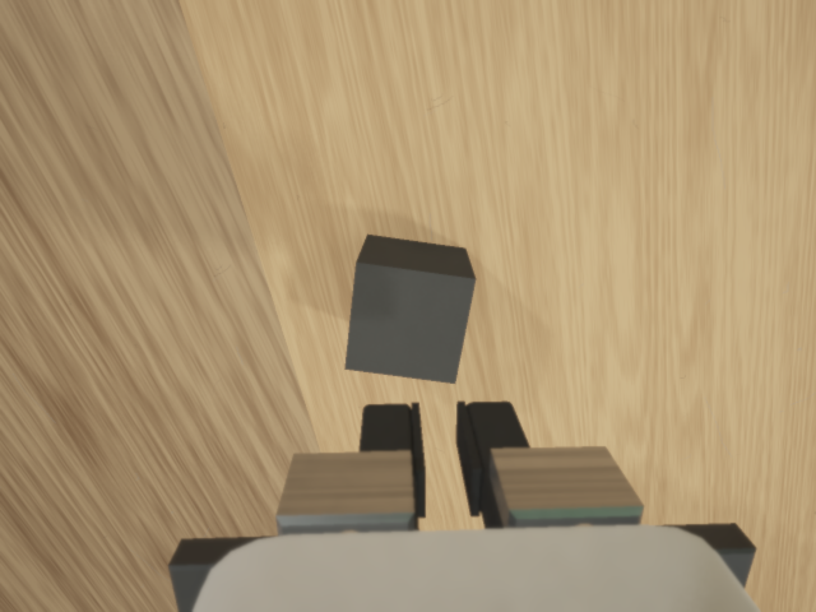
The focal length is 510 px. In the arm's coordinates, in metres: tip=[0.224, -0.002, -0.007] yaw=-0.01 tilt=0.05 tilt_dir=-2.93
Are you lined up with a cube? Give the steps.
Cube: pixel (409, 309)
Going straight down, the gripper lands at: (432, 343)
Error right in the picture ≈ -0.007 m
Error up in the picture ≈ 0.012 m
Picture right, in the arm's axes = (cos(yaw), sin(yaw)) = (cos(-0.01), sin(-0.01)) = (1.000, -0.010)
Picture up, in the arm's axes = (-sin(yaw), cos(yaw)) = (0.010, 1.000)
Move = error right × picture right + error up × picture up = -0.007 × (1.000, -0.010) + 0.012 × (0.010, 1.000) = (-0.007, 0.012) m
Goal = tip + move = (0.224, -0.002) + (-0.007, 0.012) = (0.217, 0.010) m
Length of the move = √((-0.007)² + 0.012²) = 0.014 m
Lined up (within 0.02 m)? 0.014 < 0.02, so yes
